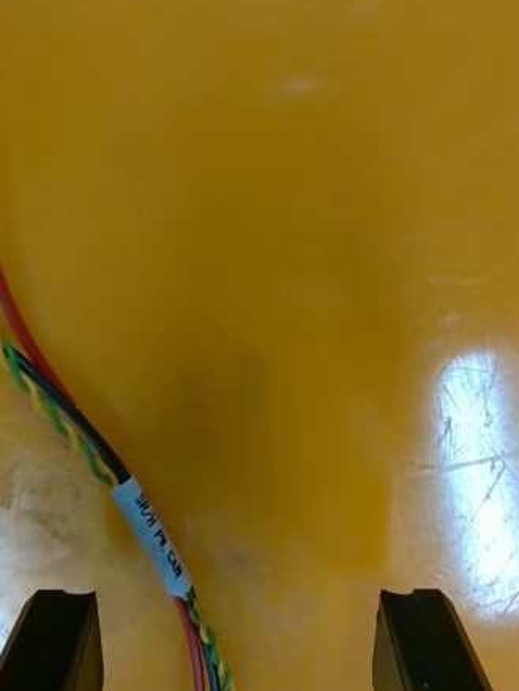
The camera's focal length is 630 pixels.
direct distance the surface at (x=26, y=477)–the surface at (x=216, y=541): 4 cm
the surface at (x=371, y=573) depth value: 12 cm
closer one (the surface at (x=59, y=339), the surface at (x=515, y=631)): The surface at (x=59, y=339)
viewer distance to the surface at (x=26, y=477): 11 cm
